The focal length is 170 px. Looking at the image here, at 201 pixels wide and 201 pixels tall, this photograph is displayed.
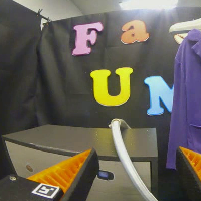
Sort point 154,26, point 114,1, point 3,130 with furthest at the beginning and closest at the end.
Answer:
point 114,1, point 154,26, point 3,130

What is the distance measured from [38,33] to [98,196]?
4.566 feet

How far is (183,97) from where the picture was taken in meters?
0.494

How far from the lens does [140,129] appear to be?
637mm

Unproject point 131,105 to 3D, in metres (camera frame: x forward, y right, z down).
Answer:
(1.089, 0.205, 0.038)

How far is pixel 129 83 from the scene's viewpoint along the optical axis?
1.110m

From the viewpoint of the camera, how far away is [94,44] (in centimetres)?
119.6

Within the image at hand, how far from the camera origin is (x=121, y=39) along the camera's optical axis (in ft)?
3.817

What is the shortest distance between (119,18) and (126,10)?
0.367 feet

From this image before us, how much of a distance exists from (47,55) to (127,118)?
0.816 m

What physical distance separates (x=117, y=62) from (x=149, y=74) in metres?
0.251

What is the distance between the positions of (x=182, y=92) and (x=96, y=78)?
0.753m

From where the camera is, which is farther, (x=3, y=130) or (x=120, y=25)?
(x=120, y=25)

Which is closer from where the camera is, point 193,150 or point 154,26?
point 193,150

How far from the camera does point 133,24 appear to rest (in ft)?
3.762

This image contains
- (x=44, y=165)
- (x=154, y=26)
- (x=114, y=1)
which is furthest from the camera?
(x=114, y=1)

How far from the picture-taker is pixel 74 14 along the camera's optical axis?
102.82 inches

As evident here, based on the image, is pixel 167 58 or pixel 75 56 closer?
pixel 167 58

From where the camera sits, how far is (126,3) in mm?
2644

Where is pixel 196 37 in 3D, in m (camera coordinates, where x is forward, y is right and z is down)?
(0.478, 0.336, -0.258)

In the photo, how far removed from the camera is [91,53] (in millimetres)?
1198

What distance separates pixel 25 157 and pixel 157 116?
2.755 feet

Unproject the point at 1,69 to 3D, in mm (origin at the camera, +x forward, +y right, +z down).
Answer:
(955, -678, -204)
